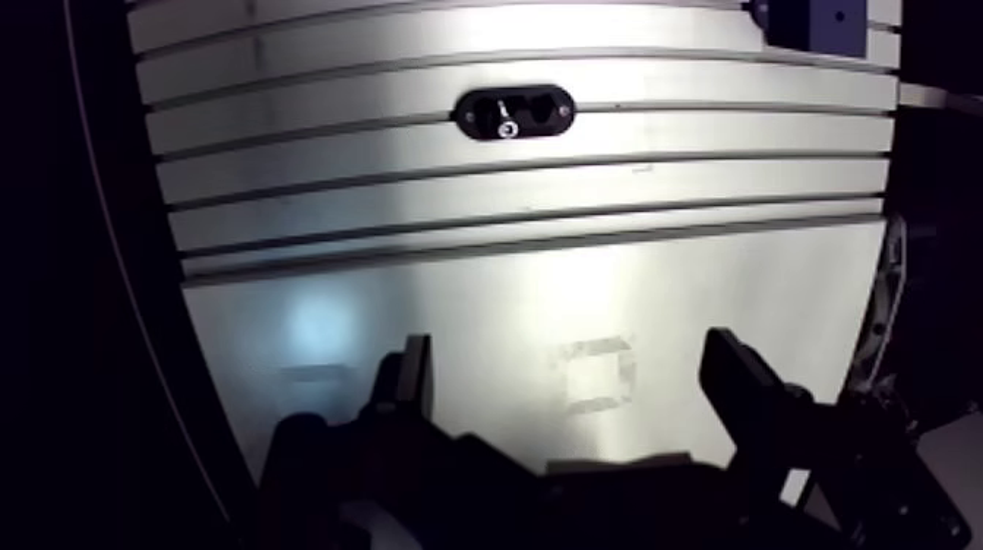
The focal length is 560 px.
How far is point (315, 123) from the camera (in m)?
0.465
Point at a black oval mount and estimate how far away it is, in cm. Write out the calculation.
Position in the image: (527, 111)
Endpoints: (452, 116), (575, 109)
Size in the image = √((575 - 452)² + (116 - 109)²) = 123 px
Actual size ≈ 10.7 cm
Depth = focal length · actual size / size in the image = 560 · 10.7 / 123 = 48.7 cm
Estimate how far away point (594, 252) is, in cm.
53.1
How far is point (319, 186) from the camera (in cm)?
49.4
